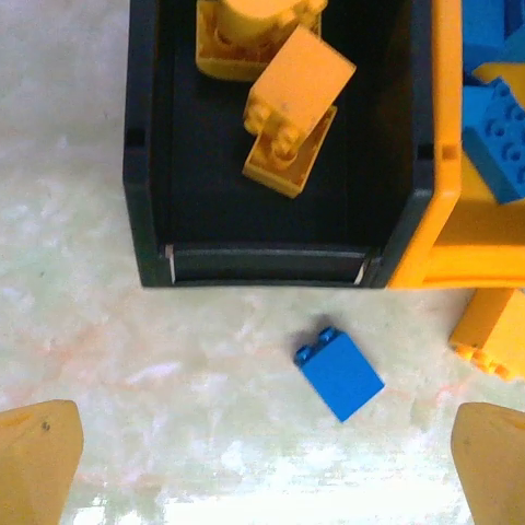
**Question:** Would the orange lego near x=503, y=333 be in the half of this photo touching the neighbouring image if the neighbour went on the right?
**Answer:** yes

**Question:** Which object has less sideways clearance from the picture's right border, the blue lego near x=339, y=374 or the orange lego near x=503, y=333?
**Answer:** the orange lego

